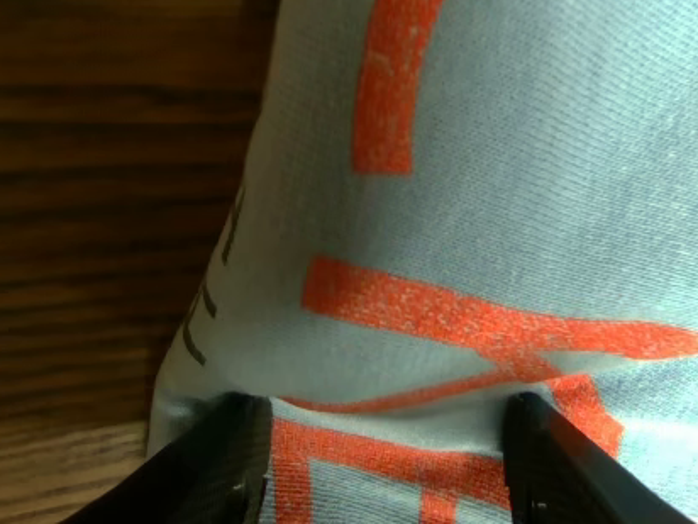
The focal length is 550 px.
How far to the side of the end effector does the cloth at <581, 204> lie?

That's 27 millimeters right.

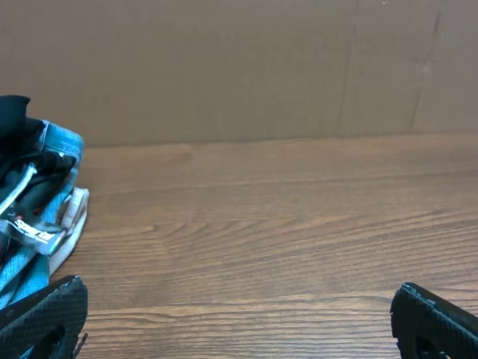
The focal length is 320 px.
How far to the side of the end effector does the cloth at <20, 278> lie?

That's 182 millimeters left.

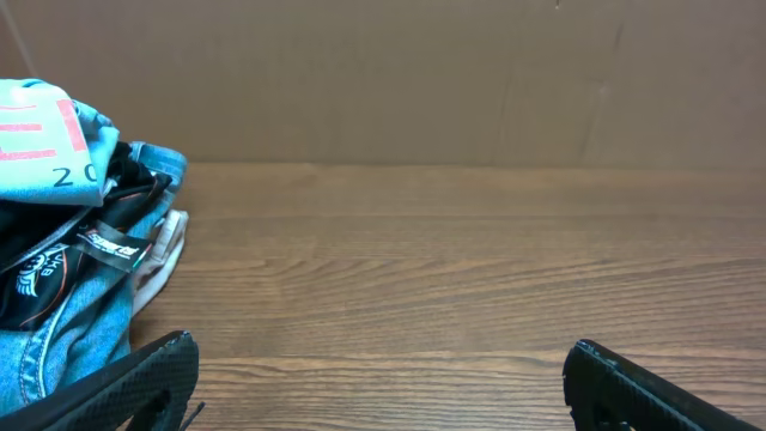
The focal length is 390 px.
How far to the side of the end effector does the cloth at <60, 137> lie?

That's 212 millimeters left.

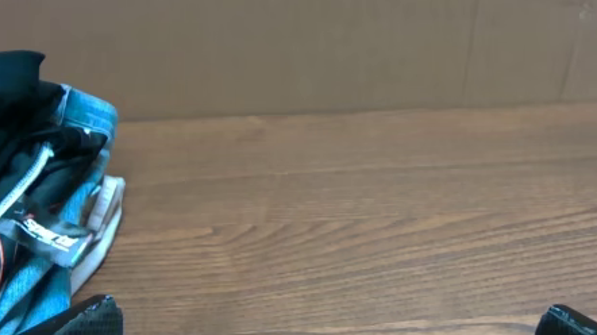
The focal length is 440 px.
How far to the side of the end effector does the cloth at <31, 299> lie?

That's 182 millimeters left.

